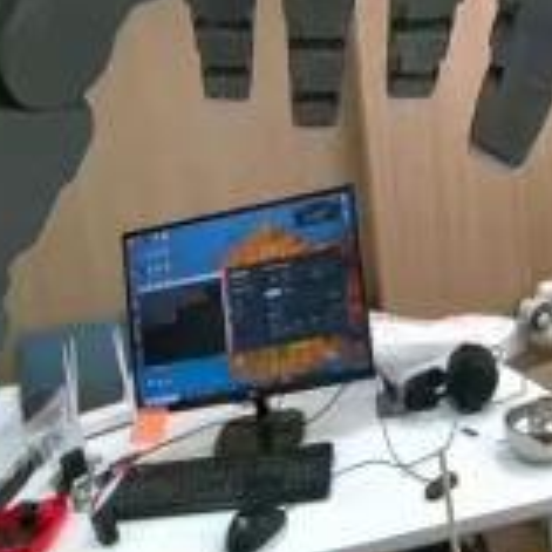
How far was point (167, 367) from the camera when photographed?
1.119 metres

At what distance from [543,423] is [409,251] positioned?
1822 mm

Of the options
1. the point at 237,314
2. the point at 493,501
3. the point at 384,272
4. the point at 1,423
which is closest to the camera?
the point at 493,501

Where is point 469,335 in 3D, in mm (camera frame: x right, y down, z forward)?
(467, 109, 1150)

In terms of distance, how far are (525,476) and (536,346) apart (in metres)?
2.039

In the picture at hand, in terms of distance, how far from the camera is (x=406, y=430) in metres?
1.001

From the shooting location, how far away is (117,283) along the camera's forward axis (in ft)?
9.099

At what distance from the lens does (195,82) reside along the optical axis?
8.911 ft

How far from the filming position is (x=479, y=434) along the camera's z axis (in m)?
0.929

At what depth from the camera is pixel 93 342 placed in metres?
2.562

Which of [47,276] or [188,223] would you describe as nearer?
[188,223]

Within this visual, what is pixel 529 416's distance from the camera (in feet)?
2.770

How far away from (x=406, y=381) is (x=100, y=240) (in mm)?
2108

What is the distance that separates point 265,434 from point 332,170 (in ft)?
6.134

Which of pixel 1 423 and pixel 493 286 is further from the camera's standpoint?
pixel 493 286

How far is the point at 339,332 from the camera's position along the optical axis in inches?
41.70

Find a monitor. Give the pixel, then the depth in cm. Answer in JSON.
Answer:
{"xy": [251, 297], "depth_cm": 109.4}

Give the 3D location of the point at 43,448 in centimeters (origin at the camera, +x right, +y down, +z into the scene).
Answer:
(-53.3, 29.9, 112.3)
